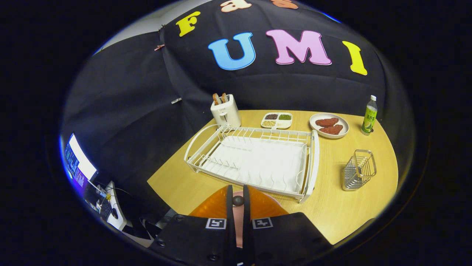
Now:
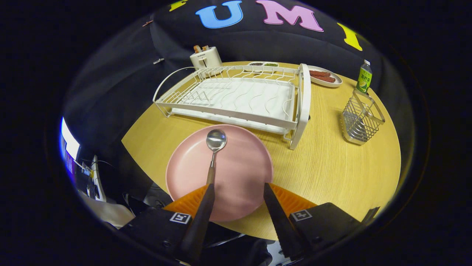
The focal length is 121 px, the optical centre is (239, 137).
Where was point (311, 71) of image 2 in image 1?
[321, 124]
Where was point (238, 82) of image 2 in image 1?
[257, 144]
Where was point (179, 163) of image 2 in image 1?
hidden
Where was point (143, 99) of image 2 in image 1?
[163, 139]
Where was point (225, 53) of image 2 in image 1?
[240, 97]
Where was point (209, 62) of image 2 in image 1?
[229, 118]
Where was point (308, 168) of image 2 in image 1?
[311, 217]
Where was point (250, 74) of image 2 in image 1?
[267, 129]
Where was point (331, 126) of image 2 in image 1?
[333, 182]
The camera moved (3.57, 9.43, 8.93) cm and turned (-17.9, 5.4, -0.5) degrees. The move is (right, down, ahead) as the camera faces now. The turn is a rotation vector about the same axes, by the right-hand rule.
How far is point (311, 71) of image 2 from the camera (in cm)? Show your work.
Match in image 1: (321, 124)
Lens distortion: too large to triangulate
Depth ≈ 38.7 cm
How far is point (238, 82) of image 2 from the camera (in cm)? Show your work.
Match in image 1: (257, 144)
Lens distortion: too large to triangulate
Depth ≈ 39.4 cm
